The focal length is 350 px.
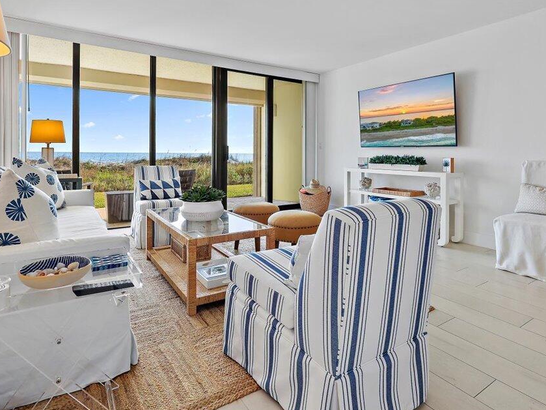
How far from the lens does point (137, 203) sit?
387cm

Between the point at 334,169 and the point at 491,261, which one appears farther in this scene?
the point at 334,169

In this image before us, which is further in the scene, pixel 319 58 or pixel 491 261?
pixel 319 58

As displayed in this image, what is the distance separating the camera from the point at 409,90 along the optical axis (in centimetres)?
459

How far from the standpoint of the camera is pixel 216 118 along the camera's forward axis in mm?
5433

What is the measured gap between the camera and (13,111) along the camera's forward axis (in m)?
4.04

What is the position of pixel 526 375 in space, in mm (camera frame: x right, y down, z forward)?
(1204, 803, 1688)

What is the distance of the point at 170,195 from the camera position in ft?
13.6

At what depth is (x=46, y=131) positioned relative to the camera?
389 cm

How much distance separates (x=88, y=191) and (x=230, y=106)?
8.64ft

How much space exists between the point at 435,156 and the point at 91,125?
14.9ft

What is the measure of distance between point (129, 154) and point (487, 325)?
470cm

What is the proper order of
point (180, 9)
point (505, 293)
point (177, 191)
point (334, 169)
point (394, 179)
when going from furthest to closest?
point (334, 169), point (394, 179), point (177, 191), point (180, 9), point (505, 293)

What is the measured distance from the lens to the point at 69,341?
1527mm

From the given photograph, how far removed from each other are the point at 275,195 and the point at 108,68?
3190mm

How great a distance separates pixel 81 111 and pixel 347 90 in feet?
12.8

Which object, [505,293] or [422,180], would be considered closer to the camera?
[505,293]

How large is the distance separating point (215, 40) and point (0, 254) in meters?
3.67

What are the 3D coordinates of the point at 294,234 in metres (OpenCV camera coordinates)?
(0.21, 0.28, 3.36)

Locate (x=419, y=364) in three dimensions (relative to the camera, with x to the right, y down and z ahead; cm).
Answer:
(60, 65, 145)

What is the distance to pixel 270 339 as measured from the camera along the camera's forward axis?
1482mm

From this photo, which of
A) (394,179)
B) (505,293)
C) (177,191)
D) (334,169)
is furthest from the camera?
(334,169)

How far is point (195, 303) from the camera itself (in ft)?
7.56
